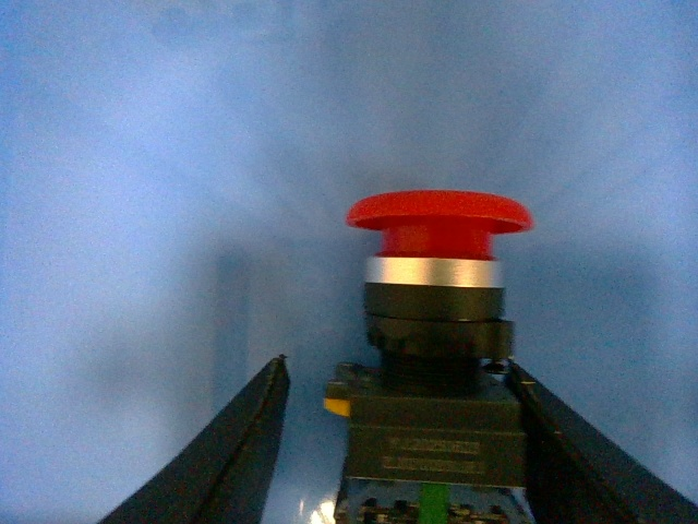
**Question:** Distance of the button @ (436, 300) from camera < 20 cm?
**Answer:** yes

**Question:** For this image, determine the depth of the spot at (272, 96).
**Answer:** 0.118 m or so.

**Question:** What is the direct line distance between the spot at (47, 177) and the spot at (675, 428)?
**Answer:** Roughly 0.175 m in a straight line.

